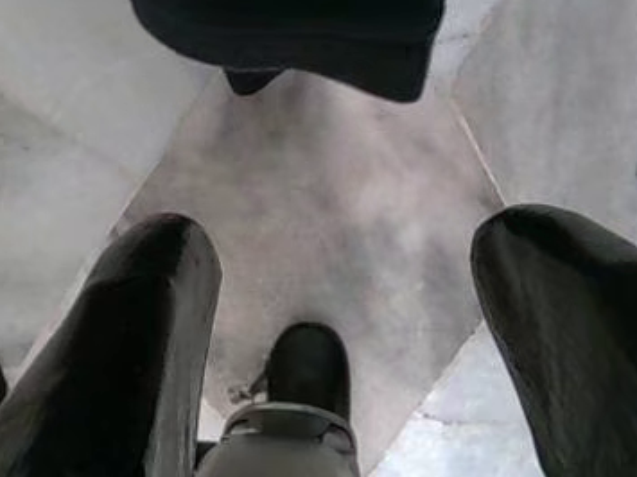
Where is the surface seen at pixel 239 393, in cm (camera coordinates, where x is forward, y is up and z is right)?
(65.1, -13.9, -7.2)

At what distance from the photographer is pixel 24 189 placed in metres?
0.652

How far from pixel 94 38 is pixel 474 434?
490 millimetres

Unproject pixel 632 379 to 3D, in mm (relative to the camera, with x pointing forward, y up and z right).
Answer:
(69, -13, 28)

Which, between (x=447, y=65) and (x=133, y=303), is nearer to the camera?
(x=133, y=303)

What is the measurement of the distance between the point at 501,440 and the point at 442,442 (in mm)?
49

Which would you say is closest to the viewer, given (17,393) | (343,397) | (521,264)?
(17,393)

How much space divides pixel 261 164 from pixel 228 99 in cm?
6.6

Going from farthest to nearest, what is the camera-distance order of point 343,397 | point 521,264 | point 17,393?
point 343,397, point 521,264, point 17,393

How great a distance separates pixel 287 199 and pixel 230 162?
0.203 ft

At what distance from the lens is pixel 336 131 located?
0.644 meters

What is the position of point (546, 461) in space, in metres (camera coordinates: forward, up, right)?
(0.088, -0.026, 0.026)

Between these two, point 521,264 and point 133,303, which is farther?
point 521,264

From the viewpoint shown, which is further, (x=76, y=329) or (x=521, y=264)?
(x=521, y=264)

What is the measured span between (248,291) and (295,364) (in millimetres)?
80

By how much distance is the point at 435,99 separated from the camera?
0.644 m

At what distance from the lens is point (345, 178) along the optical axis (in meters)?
0.644

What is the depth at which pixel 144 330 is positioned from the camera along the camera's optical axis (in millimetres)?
66

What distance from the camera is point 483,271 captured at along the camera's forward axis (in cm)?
10.4

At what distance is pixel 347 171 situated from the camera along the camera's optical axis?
644 mm

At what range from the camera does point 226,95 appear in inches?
25.39

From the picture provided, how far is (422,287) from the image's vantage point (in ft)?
2.113

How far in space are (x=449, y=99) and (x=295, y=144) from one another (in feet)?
0.458
